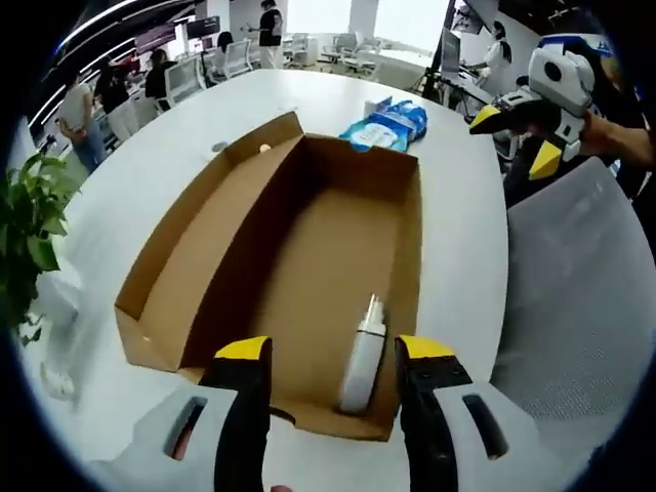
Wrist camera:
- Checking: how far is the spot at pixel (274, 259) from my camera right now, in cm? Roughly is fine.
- 25 centimetres
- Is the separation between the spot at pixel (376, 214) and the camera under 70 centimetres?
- yep
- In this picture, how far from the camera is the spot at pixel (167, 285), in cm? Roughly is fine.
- 18 centimetres
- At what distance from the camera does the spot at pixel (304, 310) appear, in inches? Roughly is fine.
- 9 inches
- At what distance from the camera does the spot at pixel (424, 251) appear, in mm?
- 279 millimetres
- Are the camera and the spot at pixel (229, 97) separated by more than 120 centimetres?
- nope
